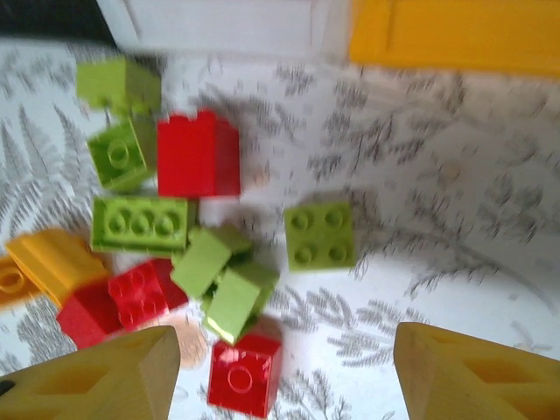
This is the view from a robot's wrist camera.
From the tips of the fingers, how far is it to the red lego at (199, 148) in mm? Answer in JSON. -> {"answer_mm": 105}
